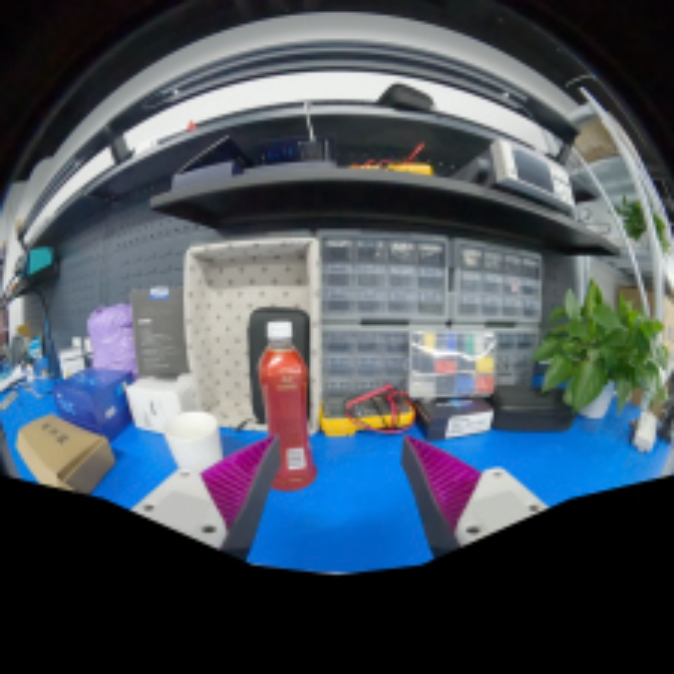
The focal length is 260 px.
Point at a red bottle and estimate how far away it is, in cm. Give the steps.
Pixel: (284, 377)
Edges: (265, 407), (304, 404)
Span in the image = sqrt((304 - 265)**2 + (407 - 404)**2) = 39 px
Actual span ~ 4.7 cm
Depth = focal length * actual span / span in the image = 260 * 4.7 / 39 = 31.3 cm
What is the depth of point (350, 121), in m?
0.447
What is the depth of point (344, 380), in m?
0.560
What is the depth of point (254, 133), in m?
0.468
